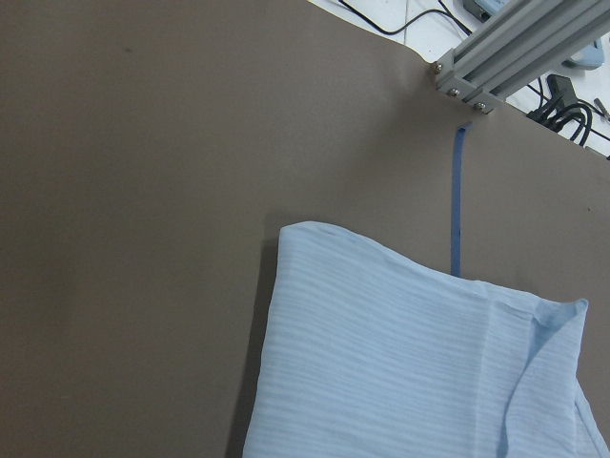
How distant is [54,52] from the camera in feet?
0.87

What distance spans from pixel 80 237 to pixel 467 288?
0.27 m

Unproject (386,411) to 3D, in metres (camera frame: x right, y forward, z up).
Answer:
(0.053, 0.290, -0.118)

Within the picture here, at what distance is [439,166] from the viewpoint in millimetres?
382

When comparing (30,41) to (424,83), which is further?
(424,83)

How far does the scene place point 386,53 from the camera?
0.39 meters

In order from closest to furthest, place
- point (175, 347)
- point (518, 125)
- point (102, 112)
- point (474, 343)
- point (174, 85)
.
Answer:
point (175, 347)
point (102, 112)
point (174, 85)
point (474, 343)
point (518, 125)

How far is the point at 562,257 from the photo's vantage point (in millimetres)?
422

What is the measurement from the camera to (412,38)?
59.0 cm

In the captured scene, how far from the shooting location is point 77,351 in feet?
0.74

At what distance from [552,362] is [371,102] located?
0.859 ft

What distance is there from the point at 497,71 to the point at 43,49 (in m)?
0.34

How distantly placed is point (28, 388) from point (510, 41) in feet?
1.29

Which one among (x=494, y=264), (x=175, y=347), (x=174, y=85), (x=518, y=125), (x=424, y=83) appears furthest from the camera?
(x=518, y=125)

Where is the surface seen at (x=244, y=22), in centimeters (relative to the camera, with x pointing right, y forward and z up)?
(-4.6, 33.5, 15.8)

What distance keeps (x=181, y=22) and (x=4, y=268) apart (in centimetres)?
19.8

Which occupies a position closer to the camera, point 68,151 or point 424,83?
point 68,151

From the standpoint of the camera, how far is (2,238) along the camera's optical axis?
0.23m

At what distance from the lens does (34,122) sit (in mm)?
248

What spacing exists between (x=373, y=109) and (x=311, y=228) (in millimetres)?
134

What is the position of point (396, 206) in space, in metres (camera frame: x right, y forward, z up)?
(0.071, 0.347, 0.020)

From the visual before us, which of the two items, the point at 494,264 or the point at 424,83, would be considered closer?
the point at 494,264

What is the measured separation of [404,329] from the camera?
0.32 metres
